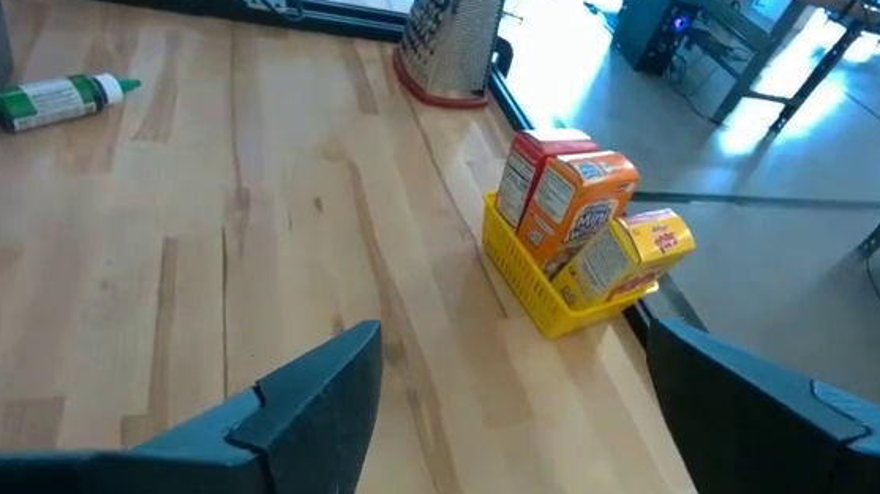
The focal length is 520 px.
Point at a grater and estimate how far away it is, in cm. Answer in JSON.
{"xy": [447, 40], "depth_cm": 63.8}
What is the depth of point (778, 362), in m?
1.847
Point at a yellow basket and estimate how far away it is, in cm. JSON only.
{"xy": [556, 319], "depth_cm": 43.8}
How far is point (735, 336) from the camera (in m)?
1.869
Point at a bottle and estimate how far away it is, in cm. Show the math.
Position in the image: (33, 104)
Endpoints: (60, 78), (69, 116)
Apparent size = √((69 − 60)² + (116 − 78)²) = 39 px
True size ≈ 3.4 cm
Distance = focal length × true size / apparent size = 520 × 3.4 / 39 = 45.3 cm
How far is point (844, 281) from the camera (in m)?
2.334
